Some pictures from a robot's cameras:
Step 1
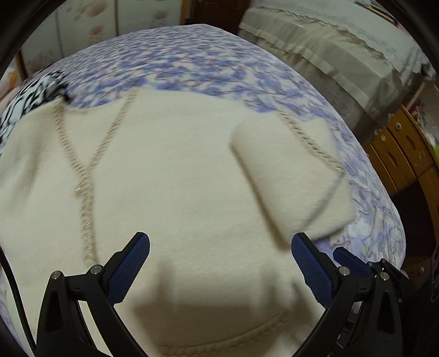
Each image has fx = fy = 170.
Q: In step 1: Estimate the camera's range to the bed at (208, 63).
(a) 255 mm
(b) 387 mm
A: b
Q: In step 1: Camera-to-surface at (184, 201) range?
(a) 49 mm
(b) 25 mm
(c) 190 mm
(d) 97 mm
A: c
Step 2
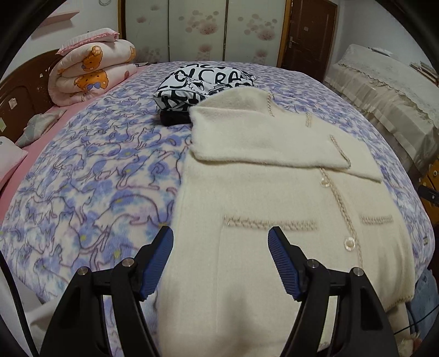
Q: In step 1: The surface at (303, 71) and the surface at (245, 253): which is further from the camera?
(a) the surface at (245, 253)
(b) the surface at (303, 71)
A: b
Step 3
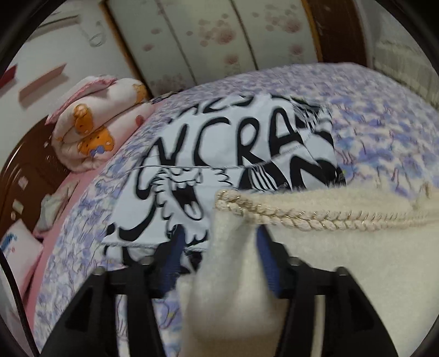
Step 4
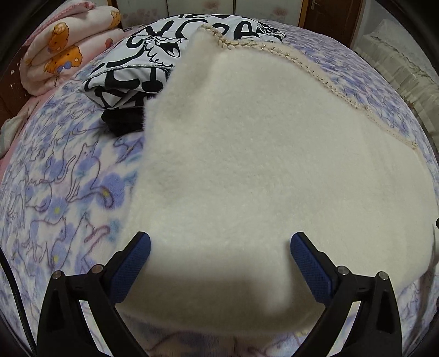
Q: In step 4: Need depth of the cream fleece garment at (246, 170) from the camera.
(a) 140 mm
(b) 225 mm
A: a
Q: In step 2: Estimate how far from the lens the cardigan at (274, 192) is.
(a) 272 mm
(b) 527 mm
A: a
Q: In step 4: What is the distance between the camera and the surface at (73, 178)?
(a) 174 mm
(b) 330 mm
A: a
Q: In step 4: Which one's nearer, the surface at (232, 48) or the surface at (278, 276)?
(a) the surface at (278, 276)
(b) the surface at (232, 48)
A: a
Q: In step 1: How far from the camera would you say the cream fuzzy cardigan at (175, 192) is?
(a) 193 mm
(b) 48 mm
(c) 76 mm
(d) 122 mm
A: a
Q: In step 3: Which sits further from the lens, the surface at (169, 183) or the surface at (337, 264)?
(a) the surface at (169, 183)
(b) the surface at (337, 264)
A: a
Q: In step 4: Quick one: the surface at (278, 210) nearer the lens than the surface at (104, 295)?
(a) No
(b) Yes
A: a
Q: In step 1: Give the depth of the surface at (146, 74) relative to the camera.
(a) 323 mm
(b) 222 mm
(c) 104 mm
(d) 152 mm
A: a
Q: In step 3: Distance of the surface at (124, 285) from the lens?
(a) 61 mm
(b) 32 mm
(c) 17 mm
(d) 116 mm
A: a
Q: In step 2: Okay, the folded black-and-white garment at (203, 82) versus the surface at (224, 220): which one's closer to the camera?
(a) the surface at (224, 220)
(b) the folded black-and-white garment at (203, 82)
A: a
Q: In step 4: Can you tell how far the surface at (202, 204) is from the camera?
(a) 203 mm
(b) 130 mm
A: b
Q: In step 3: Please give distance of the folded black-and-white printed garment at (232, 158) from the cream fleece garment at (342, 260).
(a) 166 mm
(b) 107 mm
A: a
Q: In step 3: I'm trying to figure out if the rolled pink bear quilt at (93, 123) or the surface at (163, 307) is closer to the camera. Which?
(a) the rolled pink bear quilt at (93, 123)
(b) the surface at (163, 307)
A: b
